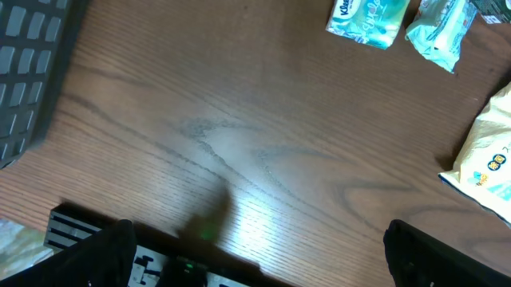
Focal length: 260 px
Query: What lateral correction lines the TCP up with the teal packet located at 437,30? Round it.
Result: 0.18 m right
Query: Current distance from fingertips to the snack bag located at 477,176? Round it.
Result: approximately 0.35 m
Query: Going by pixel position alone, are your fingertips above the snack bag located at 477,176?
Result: no
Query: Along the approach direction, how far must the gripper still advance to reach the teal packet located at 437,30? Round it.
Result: approximately 0.21 m
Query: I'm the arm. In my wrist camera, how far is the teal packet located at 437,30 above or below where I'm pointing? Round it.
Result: 0.06 m up
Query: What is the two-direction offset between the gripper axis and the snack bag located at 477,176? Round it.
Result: 0.27 m right; 0.10 m down
